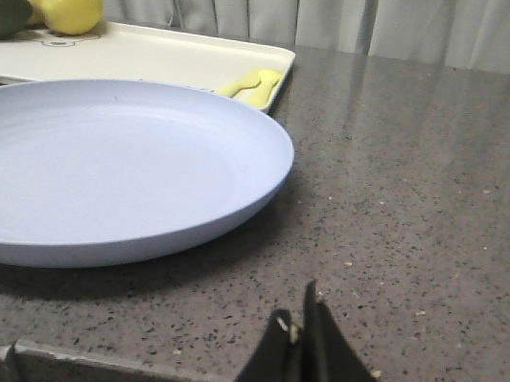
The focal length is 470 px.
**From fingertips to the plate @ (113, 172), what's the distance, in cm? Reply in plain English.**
The straight-line distance between the gripper tips and the plate @ (113, 172) is 22.9 centimeters.

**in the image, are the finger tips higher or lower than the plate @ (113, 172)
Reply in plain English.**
In the image, the finger tips appear lower than the plate @ (113, 172).

